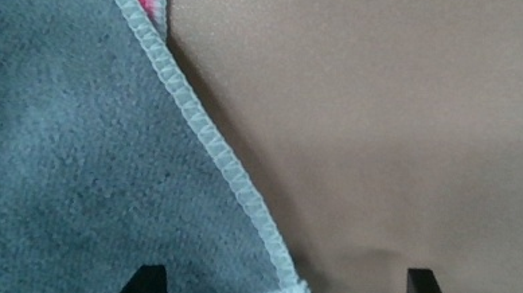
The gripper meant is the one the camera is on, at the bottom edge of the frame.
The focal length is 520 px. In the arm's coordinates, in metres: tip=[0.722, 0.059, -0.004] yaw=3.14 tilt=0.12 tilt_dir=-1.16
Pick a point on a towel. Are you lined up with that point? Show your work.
Towel: at (27, 152)
Spot straight below the gripper: (290, 289)
Offset right in the picture ≈ -0.075 m
Offset up in the picture ≈ 0.046 m
Picture right, in the arm's axes = (cos(yaw), sin(yaw)) = (cos(3.14), sin(3.14)) = (-1.000, 0.002)
Picture up, in the arm's axes = (-sin(yaw), cos(yaw)) = (-0.002, -1.000)
Move = offset right × picture right + offset up × picture up = -0.075 × (-1.000, 0.002) + 0.046 × (-0.002, -1.000) = (0.075, -0.046) m
Target = tip + move = (0.722, 0.059) + (0.075, -0.046) = (0.797, 0.013) m
Distance to move = √(0.075² + (-0.046)²) = 0.088 m
Lined up (within 0.02 m)? 0.088 ≥ 0.02, so no
